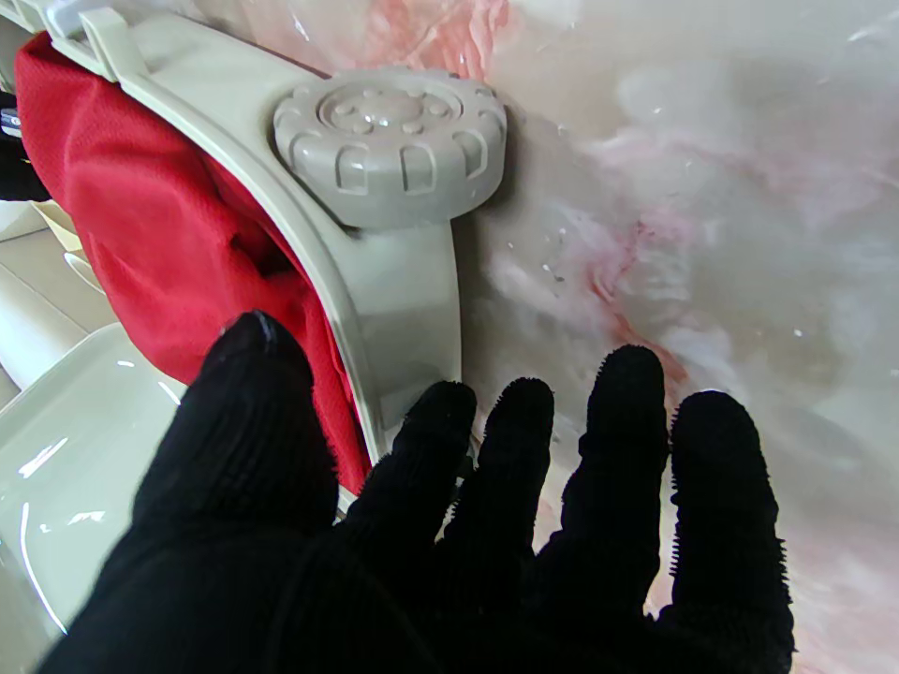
Please work out how wide the wheel is. Use centimeters. 5.6 cm.
